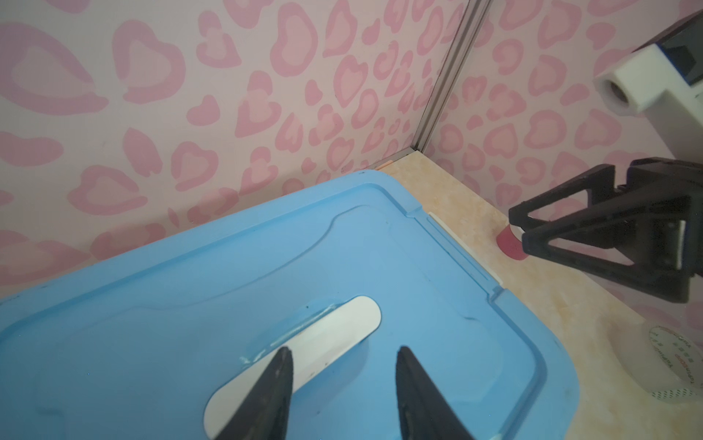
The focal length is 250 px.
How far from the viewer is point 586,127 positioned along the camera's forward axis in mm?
448

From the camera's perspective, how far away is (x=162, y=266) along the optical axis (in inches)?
6.62

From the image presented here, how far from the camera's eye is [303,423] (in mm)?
131

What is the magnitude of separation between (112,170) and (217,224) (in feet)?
0.544

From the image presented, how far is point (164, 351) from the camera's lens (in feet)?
0.459

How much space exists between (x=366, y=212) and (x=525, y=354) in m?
0.156

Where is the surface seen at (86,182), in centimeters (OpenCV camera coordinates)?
(-26.0, -3.5, 24.9)

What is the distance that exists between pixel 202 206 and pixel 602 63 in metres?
0.675

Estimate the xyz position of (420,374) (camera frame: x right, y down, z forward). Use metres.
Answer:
(0.024, 0.045, 0.076)

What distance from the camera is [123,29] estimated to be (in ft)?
0.671

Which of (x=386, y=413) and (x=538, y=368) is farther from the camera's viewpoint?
(x=538, y=368)

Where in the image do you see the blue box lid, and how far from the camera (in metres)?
[190, 304], 0.158 metres

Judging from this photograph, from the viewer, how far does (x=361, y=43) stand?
372mm

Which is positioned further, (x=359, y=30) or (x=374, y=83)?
(x=374, y=83)

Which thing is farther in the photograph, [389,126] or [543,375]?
[389,126]

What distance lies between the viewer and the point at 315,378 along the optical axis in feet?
0.472

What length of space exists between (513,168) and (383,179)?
46.4cm

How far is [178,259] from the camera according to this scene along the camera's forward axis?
0.568 feet
